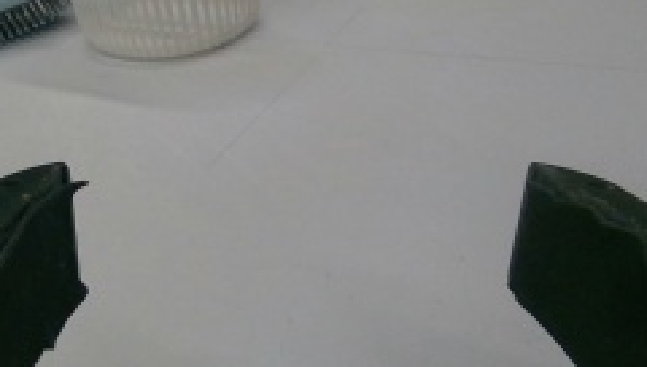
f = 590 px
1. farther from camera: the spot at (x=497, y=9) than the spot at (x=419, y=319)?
yes
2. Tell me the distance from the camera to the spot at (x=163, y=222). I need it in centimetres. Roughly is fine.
around 23 centimetres
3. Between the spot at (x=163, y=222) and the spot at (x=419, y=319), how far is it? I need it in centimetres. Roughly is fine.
around 11 centimetres
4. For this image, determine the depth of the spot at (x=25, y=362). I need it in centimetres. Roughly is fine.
around 8 centimetres
